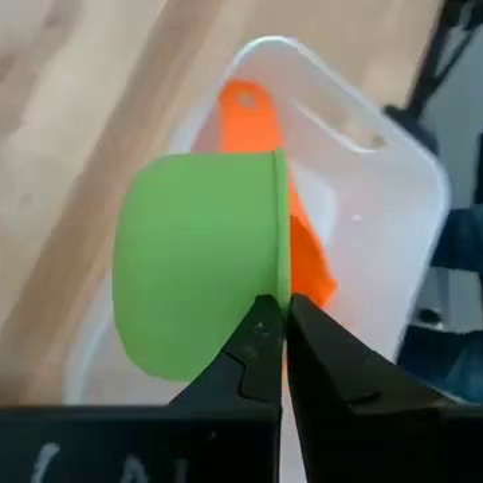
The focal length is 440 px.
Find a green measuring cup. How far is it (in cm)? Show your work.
Pixel: (193, 269)
Opposite edges: (112, 270), (291, 263)
Size in pixels = √((291 - 112)² + (270 - 263)²) = 179 px
Physical size ≈ 4.7 cm
Distance from the camera = focal length × physical size / size in pixels = 440 × 4.7 / 179 = 11.6 cm
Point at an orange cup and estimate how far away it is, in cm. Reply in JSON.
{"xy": [260, 121], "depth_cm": 26.1}
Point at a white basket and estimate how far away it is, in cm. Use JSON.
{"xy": [393, 175], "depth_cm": 24.9}
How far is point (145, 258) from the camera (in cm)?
11.0
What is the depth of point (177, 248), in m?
0.109
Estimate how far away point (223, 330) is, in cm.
10.8
